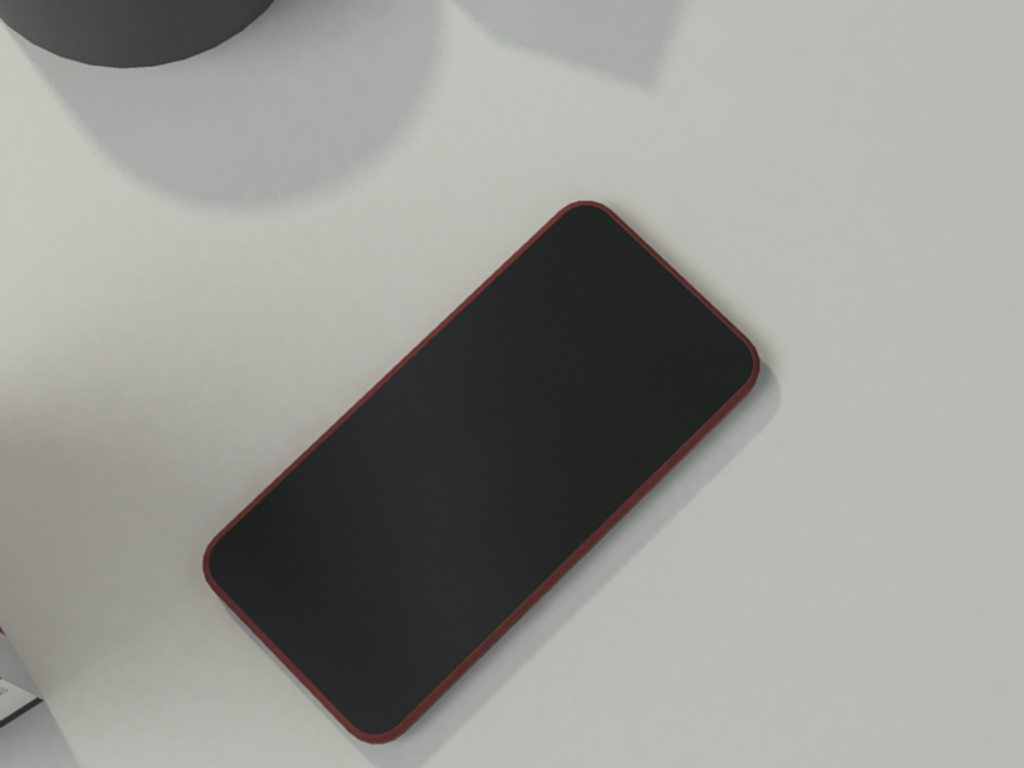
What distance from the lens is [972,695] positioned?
1.932ft

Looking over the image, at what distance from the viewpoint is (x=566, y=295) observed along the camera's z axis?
611mm

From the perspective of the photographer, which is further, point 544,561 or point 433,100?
point 433,100

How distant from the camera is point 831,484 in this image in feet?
1.983

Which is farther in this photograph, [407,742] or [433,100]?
[433,100]

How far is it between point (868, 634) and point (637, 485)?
7.5 centimetres

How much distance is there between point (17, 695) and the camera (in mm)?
571

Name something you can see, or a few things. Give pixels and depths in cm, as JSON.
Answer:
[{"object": "phone", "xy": [480, 470], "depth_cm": 59.9}]

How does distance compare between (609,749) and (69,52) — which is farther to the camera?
(69,52)

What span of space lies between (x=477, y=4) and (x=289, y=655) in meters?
0.200

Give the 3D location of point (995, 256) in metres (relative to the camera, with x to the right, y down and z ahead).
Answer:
(0.138, -0.036, 0.620)

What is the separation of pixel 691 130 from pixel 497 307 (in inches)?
3.13

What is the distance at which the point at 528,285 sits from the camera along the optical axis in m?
0.612

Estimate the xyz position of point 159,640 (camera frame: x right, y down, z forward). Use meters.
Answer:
(-0.097, 0.070, 0.597)

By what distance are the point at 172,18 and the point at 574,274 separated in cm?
13.4

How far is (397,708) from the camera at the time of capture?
0.583 meters

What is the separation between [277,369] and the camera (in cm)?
61.6

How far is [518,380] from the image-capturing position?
0.605 meters
